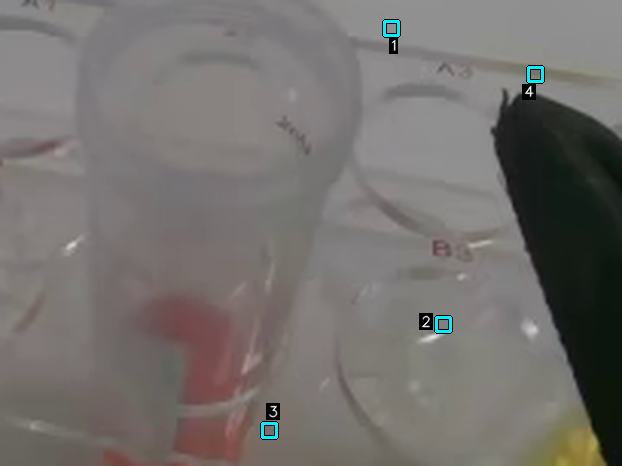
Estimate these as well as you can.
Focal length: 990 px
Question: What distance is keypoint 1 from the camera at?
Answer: 28.4 cm.

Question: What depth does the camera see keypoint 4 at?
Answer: 27.8 cm.

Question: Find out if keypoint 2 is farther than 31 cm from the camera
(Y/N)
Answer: N.

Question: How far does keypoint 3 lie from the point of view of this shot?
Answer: 21.3 cm.

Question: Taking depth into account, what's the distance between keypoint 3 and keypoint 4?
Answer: 12.4 cm.

